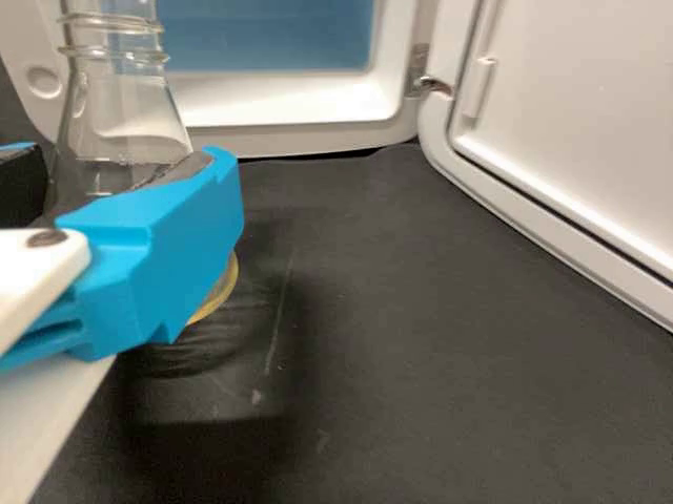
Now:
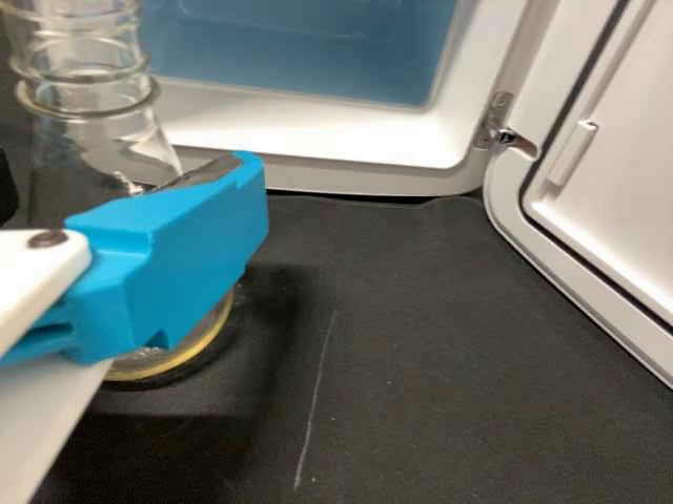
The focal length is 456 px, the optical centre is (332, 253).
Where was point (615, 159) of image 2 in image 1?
[513, 86]
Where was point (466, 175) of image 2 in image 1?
[403, 124]
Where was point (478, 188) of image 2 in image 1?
[416, 134]
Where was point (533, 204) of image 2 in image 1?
[457, 138]
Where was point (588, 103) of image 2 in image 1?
[482, 41]
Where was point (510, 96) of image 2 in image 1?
[427, 46]
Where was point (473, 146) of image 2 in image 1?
[404, 96]
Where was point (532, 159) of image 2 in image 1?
[450, 98]
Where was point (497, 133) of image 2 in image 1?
[420, 81]
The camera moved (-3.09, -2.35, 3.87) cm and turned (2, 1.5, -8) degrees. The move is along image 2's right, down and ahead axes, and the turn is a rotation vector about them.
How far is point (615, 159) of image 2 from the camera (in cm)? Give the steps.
Same point in image 1: (513, 86)
Lens distortion: small
Without the rotation = (513, 86) rotated by (-2, -1.5, 8) degrees = (517, 131)
Parallax in x = 517 - 615 = -98 px
Pixels from centre = 517 - 332 = 185 px
Depth = (focal length * move right - pixels from centre * move ahead) / parallax = (456 * (-3.09) - 185 * 3.87) / (-98) = (-1409.04 - 715.95) / (-98) = -2124.99 / (-98) = 21.7 cm
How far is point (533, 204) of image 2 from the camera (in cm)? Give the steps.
Same point in image 1: (457, 138)
Lens distortion: small
Without the rotation = (457, 138) rotated by (-2, -1.5, 8) degrees = (457, 173)
Parallax in x = 457 - 533 = -76 px
Pixels from centre = 457 - 332 = 125 px
Depth = (focal length * move right - pixels from centre * move ahead) / parallax = (456 * (-3.09) - 125 * 3.87) / (-76) = (-1409.04 - 483.75) / (-76) = -1892.79 / (-76) = 24.9 cm
